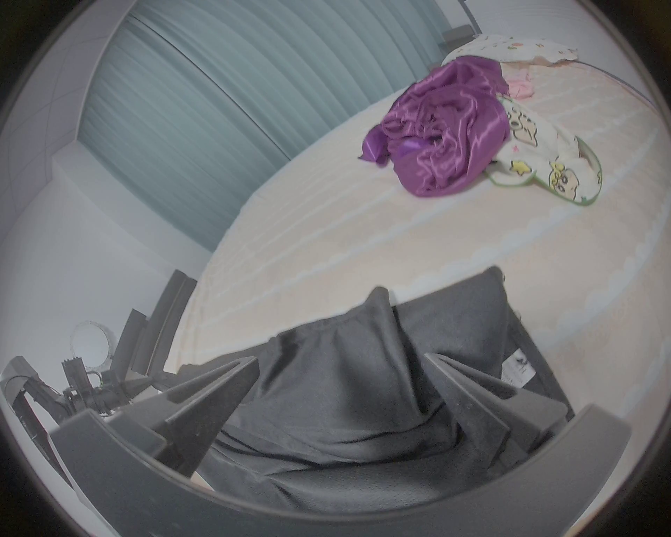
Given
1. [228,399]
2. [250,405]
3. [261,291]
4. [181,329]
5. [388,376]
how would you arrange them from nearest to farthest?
[228,399] → [388,376] → [250,405] → [261,291] → [181,329]

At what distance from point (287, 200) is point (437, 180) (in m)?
0.441

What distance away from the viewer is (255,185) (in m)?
1.531

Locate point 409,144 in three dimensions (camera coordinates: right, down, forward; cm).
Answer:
(10.4, -17.1, 20.9)

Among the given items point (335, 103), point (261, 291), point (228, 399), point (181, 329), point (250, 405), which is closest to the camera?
point (228, 399)

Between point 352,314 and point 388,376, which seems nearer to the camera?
point 388,376

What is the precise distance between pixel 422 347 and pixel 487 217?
0.428 feet

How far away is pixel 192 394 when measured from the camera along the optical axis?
1.86 inches

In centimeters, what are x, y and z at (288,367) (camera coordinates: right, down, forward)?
(-4.6, 9.8, 16.3)

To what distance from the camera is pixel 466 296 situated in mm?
108

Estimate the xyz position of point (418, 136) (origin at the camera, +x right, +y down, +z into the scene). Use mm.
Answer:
(117, -184, 204)

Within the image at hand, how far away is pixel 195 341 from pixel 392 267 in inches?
20.32

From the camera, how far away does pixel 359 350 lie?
0.442 ft

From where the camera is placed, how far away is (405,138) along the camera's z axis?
0.727ft

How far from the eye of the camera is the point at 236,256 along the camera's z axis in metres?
0.524

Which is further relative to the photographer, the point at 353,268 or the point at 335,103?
the point at 335,103

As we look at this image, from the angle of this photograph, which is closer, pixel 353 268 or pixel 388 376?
pixel 388 376

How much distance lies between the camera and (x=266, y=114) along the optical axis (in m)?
1.078

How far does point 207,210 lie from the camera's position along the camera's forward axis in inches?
66.17

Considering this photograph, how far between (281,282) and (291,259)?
4.3 centimetres

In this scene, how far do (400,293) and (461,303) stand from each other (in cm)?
5.2

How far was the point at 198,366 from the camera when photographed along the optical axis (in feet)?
0.917
